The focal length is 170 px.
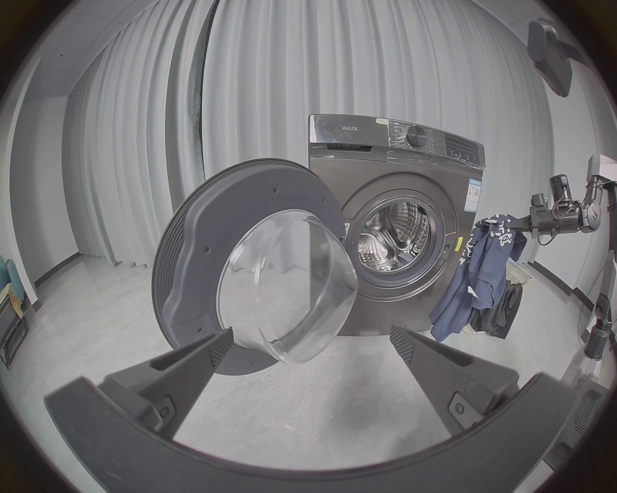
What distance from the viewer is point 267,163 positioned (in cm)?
22.8

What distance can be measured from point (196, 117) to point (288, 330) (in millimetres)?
1267

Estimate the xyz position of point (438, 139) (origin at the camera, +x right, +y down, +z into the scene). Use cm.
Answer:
(37.9, -31.1, 35.5)

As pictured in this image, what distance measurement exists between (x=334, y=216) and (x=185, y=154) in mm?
1059

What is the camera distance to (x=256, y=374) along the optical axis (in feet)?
1.732

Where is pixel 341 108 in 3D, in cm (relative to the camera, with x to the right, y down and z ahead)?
(18.5, -75.9, 75.3)

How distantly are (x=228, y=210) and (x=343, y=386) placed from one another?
2.209 feet

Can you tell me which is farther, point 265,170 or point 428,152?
point 428,152

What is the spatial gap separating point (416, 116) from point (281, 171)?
3.786ft

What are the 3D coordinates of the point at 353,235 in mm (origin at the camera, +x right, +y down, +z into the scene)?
(138, -32, 506)

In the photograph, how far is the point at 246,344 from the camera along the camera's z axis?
0.244 m

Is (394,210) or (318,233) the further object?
(394,210)

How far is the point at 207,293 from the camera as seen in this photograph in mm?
198

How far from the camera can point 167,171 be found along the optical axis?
0.766 meters

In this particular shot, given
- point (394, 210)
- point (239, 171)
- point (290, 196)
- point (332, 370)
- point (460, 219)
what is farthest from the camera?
point (394, 210)

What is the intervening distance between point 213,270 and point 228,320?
86mm

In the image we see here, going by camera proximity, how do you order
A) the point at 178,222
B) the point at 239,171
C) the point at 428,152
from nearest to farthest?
the point at 178,222
the point at 239,171
the point at 428,152

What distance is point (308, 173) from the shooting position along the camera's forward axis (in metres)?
0.288

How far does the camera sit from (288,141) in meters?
0.870

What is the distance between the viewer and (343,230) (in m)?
0.444

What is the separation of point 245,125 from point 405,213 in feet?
3.301

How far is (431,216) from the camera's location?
456mm

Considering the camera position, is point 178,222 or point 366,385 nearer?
point 178,222
